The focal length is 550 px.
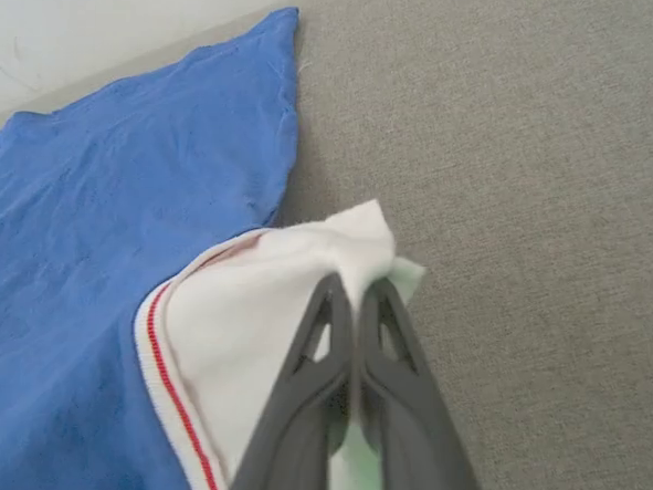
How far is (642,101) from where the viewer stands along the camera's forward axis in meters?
0.264

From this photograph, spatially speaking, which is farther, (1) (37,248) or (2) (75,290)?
(1) (37,248)

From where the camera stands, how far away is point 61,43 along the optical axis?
64.9cm

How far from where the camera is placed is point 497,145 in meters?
0.279

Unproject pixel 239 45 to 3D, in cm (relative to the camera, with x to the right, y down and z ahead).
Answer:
(-6.8, -15.5, 42.2)

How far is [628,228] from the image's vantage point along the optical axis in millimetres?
233

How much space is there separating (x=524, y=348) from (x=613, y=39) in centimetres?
19.2

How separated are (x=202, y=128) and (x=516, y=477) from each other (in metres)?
0.274

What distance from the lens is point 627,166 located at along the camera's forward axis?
0.811 feet

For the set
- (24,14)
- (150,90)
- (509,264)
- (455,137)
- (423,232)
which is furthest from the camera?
(24,14)

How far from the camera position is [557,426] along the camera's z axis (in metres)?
0.209

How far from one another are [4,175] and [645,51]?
0.457 m

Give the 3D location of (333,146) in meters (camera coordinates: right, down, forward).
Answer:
(0.004, -0.058, 0.321)

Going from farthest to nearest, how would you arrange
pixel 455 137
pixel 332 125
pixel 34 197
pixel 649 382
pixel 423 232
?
pixel 34 197 > pixel 332 125 > pixel 455 137 > pixel 423 232 > pixel 649 382

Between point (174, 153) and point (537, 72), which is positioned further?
point (174, 153)

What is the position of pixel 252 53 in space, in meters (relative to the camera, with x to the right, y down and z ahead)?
(-0.056, -0.143, 0.405)

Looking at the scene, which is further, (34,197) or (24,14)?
(24,14)

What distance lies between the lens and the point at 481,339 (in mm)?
233

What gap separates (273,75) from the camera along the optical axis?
1.225 ft

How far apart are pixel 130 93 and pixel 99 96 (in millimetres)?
33

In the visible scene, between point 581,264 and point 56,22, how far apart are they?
634mm

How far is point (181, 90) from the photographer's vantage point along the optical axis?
0.408 meters

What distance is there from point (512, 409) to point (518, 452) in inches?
0.63
